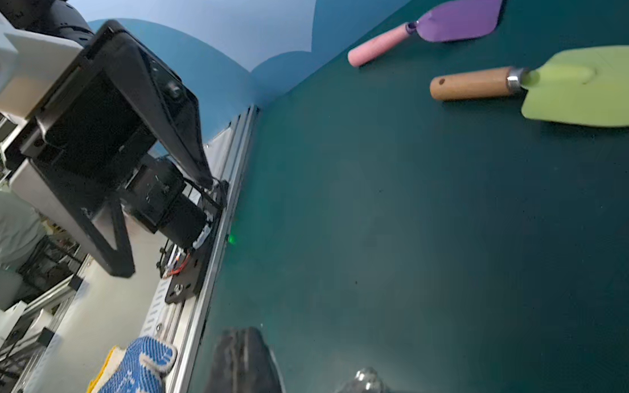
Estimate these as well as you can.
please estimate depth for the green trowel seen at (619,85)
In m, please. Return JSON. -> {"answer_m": 0.302}
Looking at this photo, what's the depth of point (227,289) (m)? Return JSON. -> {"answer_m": 0.477}
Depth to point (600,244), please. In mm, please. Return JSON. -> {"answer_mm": 267}
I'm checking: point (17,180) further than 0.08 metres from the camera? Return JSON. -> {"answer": true}
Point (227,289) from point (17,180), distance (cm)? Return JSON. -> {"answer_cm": 32.9}
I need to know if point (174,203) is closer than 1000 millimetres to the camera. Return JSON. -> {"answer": true}
